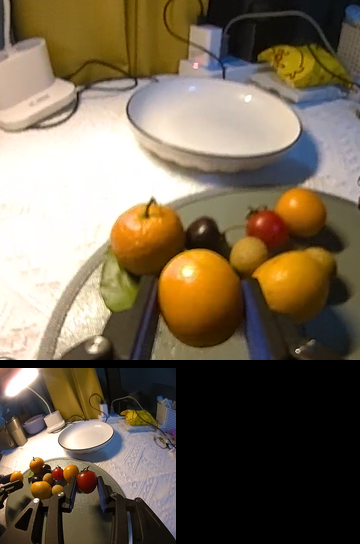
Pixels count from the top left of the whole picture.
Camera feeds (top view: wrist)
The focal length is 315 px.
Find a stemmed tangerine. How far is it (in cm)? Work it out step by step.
Location: (147, 238)
Endpoints: (120, 264), (173, 210)
Size in the image = sqrt((173 - 120)**2 + (264 - 210)**2) = 76 px
Physical size ~ 4.4 cm
Distance = focal length * physical size / size in the image = 315 * 4.4 / 76 = 18.2 cm
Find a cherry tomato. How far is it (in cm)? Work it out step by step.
Location: (267, 227)
Endpoints: (250, 214), (285, 247)
Size in the image = sqrt((285 - 250)**2 + (247 - 214)**2) = 48 px
Physical size ~ 3.2 cm
Distance = focal length * physical size / size in the image = 315 * 3.2 / 48 = 21.0 cm
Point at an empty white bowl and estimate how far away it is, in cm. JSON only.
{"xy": [216, 119], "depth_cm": 33.6}
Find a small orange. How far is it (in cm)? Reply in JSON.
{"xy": [200, 299], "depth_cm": 10.2}
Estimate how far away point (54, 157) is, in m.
0.271
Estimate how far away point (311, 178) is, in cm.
28.6
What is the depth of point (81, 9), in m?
0.319
